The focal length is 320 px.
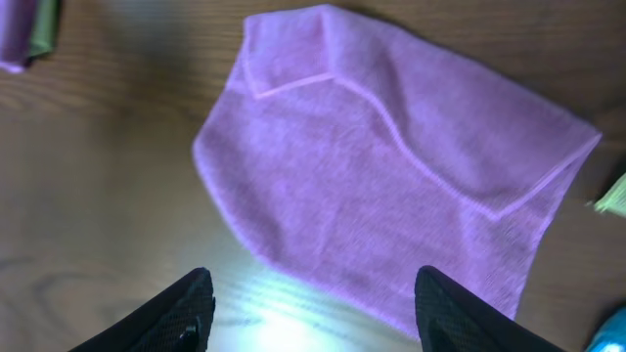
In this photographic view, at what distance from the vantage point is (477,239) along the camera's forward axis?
9.16 inches

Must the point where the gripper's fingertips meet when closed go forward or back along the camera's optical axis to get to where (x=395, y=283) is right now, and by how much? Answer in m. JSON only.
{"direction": "forward", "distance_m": 0.160}

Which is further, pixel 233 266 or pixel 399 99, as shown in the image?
pixel 233 266

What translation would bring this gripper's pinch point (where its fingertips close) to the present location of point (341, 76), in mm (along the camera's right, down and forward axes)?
(24, -109, 144)

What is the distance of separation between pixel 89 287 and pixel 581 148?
1.526 feet

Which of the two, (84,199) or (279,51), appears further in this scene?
(84,199)

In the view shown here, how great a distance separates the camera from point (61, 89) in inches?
14.99

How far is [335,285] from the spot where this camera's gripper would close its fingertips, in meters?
0.186

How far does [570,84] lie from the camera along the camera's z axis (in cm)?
22.8

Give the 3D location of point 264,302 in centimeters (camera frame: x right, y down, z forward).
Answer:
(-4.1, 11.6, 28.8)

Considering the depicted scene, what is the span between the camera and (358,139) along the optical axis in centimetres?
27.1

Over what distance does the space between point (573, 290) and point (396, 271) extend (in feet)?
0.395

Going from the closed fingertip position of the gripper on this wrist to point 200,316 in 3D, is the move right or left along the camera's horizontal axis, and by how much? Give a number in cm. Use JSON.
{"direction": "left", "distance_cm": 2.9}

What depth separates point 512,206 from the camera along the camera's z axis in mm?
217

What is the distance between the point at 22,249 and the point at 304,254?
363 mm

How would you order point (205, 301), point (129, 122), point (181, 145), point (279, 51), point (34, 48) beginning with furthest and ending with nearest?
point (34, 48) → point (129, 122) → point (181, 145) → point (279, 51) → point (205, 301)

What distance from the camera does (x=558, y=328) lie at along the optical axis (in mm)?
222

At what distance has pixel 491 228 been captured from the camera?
0.765 feet

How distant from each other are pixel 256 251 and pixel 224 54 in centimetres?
19.6

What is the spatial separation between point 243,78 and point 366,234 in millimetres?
187

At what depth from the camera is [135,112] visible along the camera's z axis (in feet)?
1.131

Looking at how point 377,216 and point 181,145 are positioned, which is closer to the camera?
point 377,216

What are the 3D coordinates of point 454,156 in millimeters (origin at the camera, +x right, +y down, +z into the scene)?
(113, -14, 247)

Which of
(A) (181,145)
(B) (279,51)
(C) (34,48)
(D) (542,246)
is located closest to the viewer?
(D) (542,246)

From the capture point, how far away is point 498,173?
232mm

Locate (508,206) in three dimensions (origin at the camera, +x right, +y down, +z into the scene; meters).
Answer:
(0.136, 0.022, 0.217)

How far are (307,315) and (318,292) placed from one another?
0.022 meters
